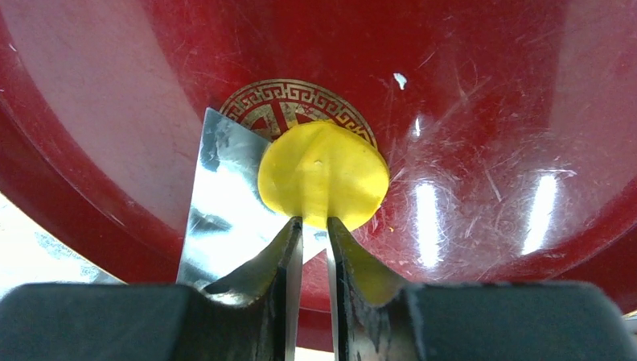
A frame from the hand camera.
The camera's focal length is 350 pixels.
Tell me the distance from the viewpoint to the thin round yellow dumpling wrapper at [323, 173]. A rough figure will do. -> 13 centimeters.
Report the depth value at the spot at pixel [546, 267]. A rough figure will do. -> 17 centimeters.
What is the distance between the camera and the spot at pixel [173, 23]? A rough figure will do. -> 12 centimeters.
